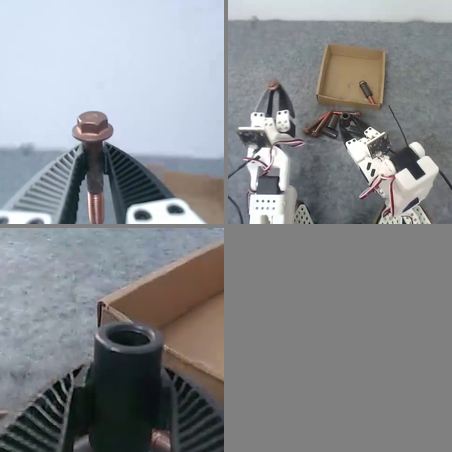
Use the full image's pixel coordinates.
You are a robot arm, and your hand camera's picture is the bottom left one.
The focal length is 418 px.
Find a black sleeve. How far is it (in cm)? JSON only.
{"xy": [125, 371], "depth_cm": 10.4}
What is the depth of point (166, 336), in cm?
27.6
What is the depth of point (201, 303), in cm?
31.6
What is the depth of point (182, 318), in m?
0.297
